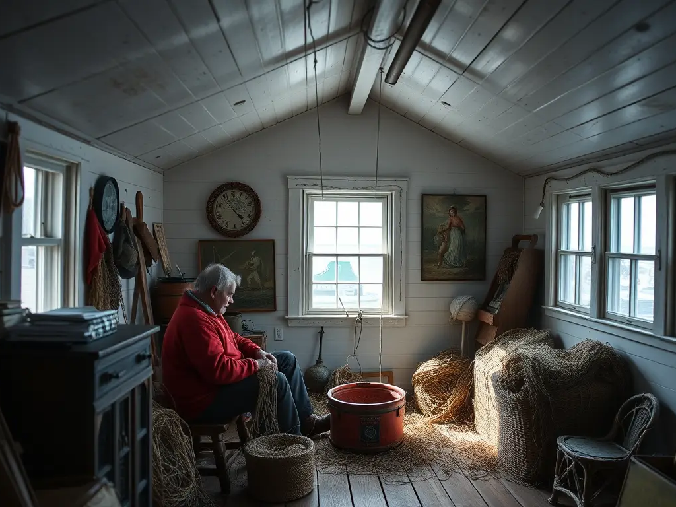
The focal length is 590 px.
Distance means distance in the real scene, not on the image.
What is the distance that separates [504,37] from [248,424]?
9.63ft

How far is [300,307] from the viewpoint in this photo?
539cm

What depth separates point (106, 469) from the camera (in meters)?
2.22

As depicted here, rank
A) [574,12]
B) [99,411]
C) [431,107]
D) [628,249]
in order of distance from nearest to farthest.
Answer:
[99,411]
[574,12]
[628,249]
[431,107]

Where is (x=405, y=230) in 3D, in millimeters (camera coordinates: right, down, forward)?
(626, -210, 5426)

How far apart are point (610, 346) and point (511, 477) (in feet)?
3.50

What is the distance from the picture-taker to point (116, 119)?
330 centimetres

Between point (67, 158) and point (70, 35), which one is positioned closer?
point (70, 35)

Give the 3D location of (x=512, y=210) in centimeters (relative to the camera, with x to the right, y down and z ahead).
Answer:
(164, -41, 547)

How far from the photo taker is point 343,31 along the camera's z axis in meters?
3.54

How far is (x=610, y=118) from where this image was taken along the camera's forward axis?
3.32m

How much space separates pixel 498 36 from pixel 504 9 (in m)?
0.28

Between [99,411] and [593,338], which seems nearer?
[99,411]

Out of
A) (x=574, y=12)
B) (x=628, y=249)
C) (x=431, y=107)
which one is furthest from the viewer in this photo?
(x=431, y=107)

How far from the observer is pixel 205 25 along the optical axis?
2617 mm

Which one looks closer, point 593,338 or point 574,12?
point 574,12

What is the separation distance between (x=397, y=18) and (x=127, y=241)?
7.33ft

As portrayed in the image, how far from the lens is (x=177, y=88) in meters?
3.23

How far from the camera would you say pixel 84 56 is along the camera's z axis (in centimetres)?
240

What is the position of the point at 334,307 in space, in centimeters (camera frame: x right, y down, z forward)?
(-3, 50, 549)

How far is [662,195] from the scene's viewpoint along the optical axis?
3.39 meters

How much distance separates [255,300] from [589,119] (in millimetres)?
3156

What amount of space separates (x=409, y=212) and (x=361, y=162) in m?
0.64
